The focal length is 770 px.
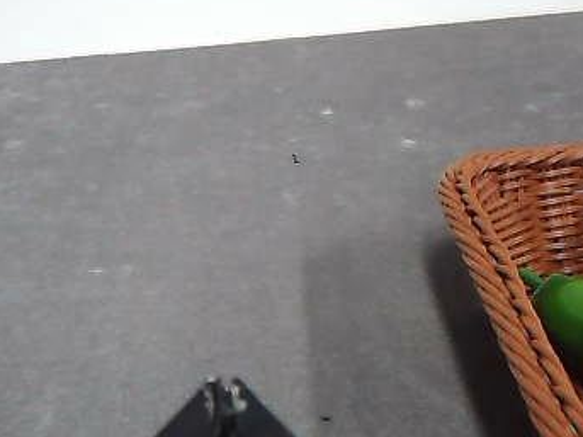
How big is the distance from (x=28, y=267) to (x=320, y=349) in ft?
0.580

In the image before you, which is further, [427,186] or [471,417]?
[427,186]

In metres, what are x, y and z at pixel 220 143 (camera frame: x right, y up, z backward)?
(-0.051, 0.054, -0.555)

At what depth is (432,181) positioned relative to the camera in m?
0.483

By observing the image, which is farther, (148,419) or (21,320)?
(21,320)

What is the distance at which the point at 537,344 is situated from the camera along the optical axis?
9.49 inches

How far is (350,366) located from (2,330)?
170mm

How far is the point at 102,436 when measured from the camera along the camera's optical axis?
302 millimetres

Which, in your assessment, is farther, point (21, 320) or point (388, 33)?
point (388, 33)

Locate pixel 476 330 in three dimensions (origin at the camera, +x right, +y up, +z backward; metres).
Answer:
(0.082, -0.050, -0.353)

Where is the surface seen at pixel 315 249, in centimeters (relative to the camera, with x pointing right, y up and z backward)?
(1.3, -1.7, -42.2)

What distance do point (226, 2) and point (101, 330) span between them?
0.454m

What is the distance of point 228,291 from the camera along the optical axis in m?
0.389

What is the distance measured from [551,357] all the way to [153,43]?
0.590 m

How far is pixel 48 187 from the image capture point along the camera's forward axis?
507mm

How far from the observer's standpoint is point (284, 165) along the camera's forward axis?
0.515m

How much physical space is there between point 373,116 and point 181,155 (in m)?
0.147

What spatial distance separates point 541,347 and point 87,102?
1.705 feet

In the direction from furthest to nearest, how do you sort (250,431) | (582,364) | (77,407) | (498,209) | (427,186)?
1. (427,186)
2. (498,209)
3. (77,407)
4. (582,364)
5. (250,431)

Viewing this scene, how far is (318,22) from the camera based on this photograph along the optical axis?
2.465ft

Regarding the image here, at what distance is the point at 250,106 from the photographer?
24.59 inches

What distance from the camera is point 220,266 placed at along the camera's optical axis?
0.410m

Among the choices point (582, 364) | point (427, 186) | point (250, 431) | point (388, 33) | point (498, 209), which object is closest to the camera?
point (250, 431)
